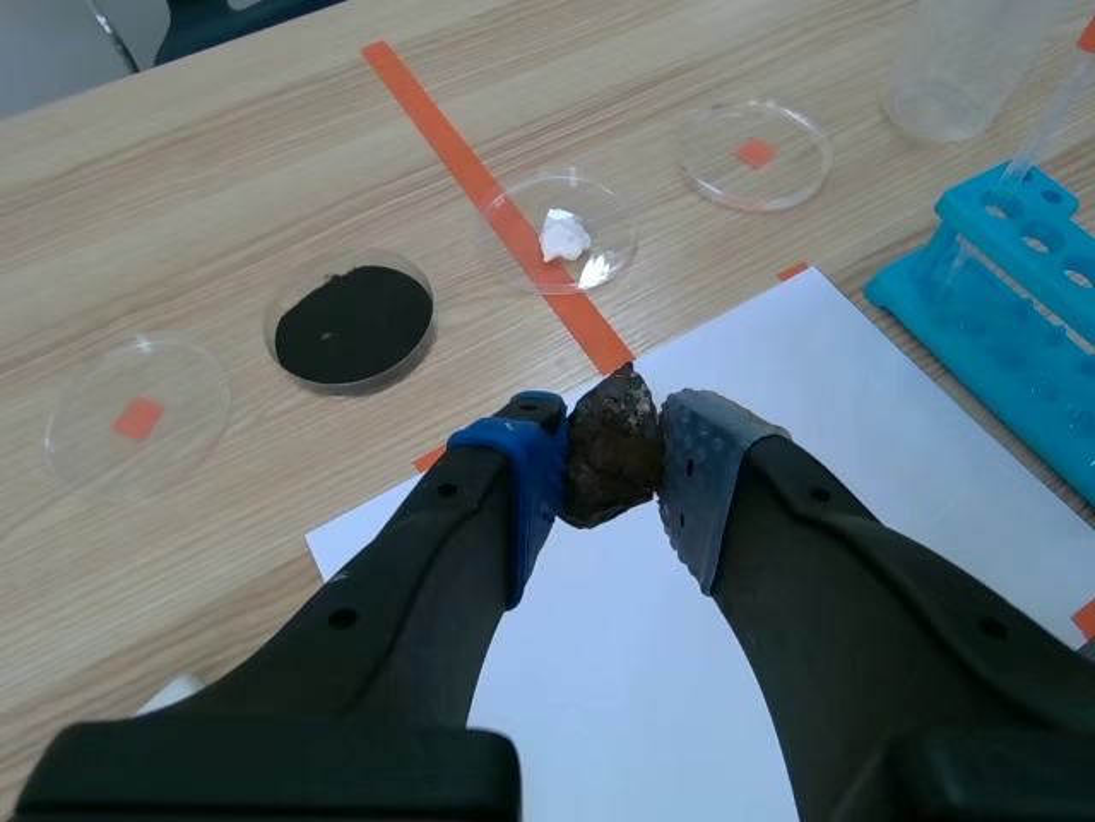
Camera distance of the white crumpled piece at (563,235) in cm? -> The distance between the lens and the white crumpled piece at (563,235) is 35.9cm.
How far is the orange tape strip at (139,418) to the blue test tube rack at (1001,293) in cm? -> The orange tape strip at (139,418) and the blue test tube rack at (1001,293) are 43.1cm apart.
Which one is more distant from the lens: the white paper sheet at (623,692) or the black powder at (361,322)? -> Given the white paper sheet at (623,692) and the black powder at (361,322), the farther one from the lens is the black powder.
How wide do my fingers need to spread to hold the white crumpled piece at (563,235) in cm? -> The white crumpled piece at (563,235) is roughly 2.6cm across.
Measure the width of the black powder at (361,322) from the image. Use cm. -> Measured across, the black powder at (361,322) comes to 8.0cm.
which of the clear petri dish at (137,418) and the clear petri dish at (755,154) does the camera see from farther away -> Out of the clear petri dish at (137,418) and the clear petri dish at (755,154), the one further from the camera is the clear petri dish at (755,154).
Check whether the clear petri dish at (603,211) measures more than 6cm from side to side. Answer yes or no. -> Yes
